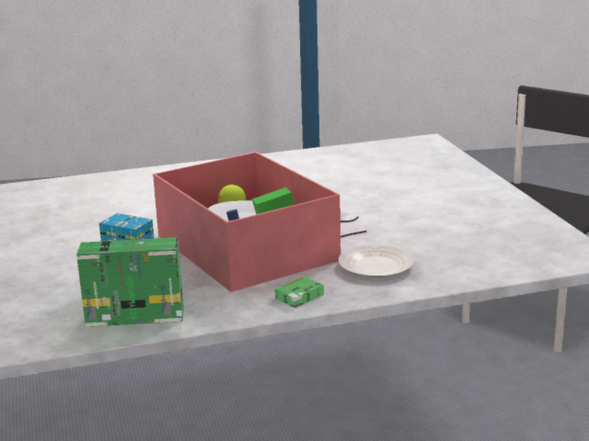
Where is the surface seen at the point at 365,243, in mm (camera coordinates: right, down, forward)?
(178, 59, 2423)

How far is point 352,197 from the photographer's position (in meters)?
2.729

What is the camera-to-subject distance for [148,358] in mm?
3565

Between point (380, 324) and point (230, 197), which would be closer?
point (230, 197)

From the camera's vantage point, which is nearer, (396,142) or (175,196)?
(175,196)

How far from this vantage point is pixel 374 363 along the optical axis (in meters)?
3.488

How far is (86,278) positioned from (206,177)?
0.597m

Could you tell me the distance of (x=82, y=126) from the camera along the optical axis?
17.673 feet

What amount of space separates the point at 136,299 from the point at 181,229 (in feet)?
1.168

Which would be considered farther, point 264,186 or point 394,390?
point 394,390

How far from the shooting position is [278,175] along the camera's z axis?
250.1cm

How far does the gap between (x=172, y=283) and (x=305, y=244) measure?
1.214ft

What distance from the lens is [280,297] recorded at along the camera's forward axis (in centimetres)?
213.9

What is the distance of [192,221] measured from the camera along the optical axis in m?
2.292

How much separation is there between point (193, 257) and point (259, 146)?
3252mm

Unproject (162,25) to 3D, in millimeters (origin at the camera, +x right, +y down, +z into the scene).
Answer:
(-712, -1055, 5229)

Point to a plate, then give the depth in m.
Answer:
(375, 260), 2.320 m

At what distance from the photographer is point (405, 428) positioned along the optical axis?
3107 millimetres
